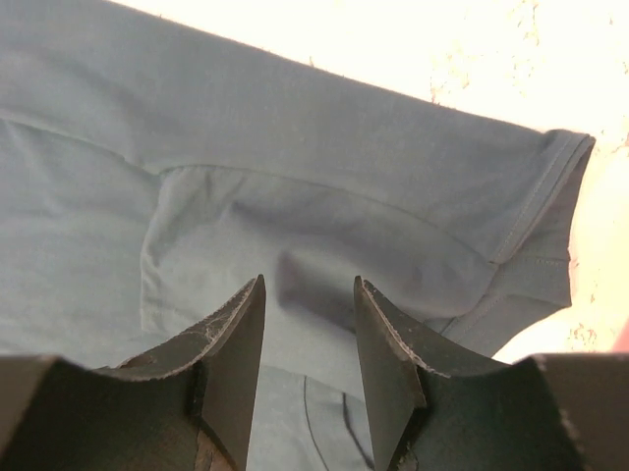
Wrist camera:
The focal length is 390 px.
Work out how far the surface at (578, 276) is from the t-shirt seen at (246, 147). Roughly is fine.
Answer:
~212 mm
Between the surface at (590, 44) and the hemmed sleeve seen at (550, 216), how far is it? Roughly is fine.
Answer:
~95 mm
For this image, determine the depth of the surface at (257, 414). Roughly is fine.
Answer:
~258 mm
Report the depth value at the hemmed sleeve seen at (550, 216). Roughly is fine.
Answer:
~216 mm
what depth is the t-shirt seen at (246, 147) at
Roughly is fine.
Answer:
~247 mm
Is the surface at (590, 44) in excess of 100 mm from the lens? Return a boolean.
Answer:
true
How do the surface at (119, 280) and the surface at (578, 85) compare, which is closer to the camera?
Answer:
the surface at (578, 85)
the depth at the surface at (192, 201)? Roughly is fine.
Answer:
~254 mm
